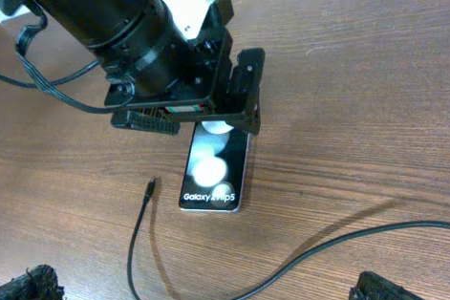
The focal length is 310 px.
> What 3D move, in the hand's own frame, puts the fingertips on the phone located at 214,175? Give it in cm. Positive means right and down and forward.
+0.5, +6.6, +21.9
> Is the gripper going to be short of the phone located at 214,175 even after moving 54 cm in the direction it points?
no
